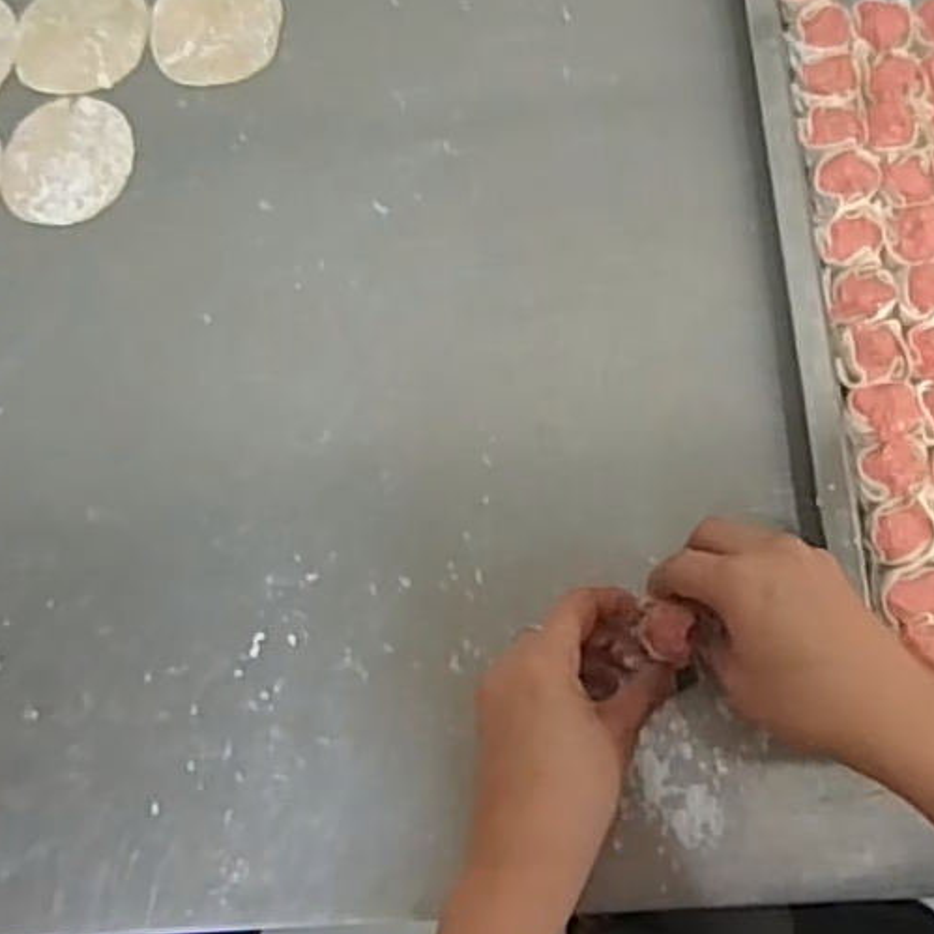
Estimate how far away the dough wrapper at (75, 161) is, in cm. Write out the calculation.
Edge pixels: (2, 161), (134, 161)
Real span ≈ 7.5 cm
Span in pixels = 134 − 2 = 132 px
Focal length ≈ 1050 px
Depth = focal length × real span / span in pixels = 1050 × 7.5 / 132 = 59.7 cm
